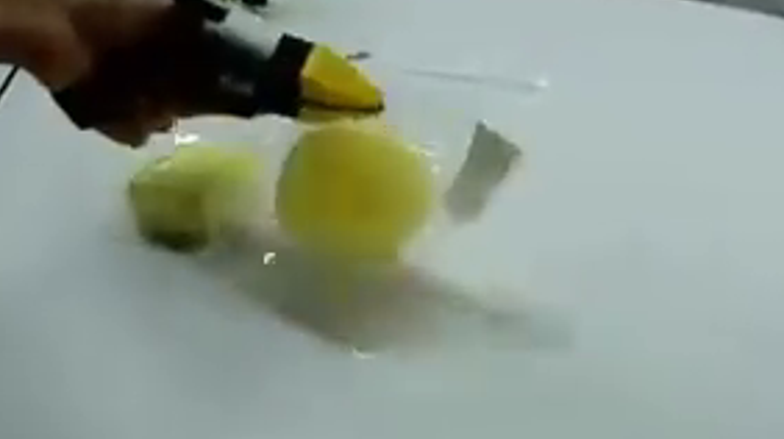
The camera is 215 millimeters above the table.
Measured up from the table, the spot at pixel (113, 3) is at 179 millimeters.
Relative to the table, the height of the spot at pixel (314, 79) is 114 millimeters.
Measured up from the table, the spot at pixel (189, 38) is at 148 millimeters.
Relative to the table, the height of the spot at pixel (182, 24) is 156 millimeters.
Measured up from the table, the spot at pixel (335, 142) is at 82 millimeters.
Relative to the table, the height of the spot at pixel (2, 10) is 197 millimeters.
